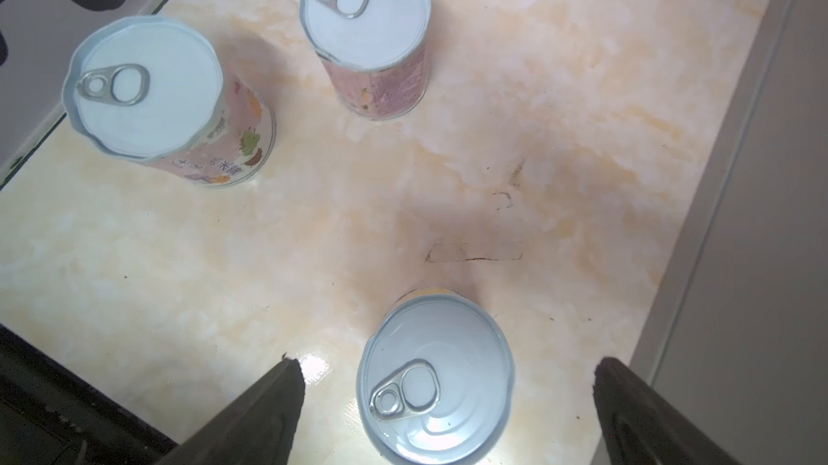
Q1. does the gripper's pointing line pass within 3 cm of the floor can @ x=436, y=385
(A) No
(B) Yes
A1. A

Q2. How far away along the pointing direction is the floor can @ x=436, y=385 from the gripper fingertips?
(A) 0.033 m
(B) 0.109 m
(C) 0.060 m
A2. A

